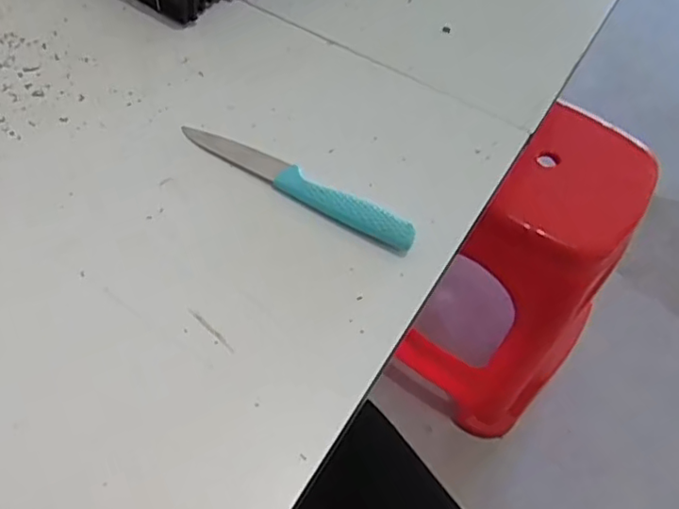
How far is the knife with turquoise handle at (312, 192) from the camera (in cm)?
41.9
